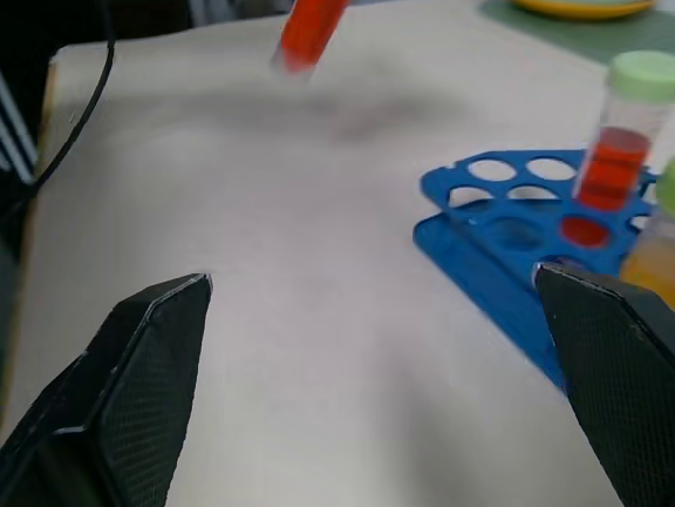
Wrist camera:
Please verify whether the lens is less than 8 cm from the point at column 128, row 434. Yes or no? Yes.
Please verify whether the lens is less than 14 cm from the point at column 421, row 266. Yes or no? No.
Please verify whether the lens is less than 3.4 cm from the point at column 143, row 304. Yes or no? No.
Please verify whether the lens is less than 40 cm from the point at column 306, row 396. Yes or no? Yes.
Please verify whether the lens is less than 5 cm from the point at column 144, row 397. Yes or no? No.
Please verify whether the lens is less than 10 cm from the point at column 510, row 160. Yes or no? No.
